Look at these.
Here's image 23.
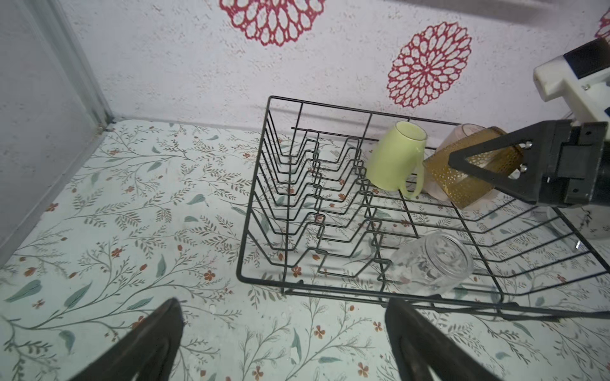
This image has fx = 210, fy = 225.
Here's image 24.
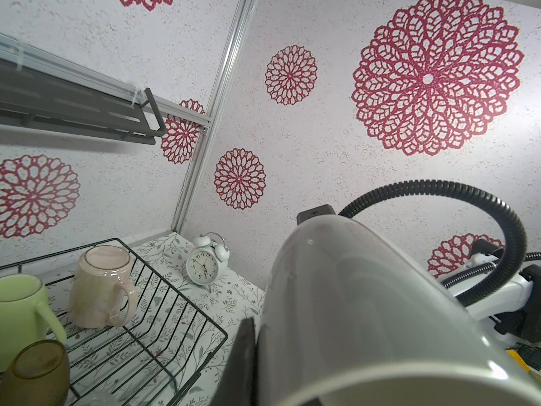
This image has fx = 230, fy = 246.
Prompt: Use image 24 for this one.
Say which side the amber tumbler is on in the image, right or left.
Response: left

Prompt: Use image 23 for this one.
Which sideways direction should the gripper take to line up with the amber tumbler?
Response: right

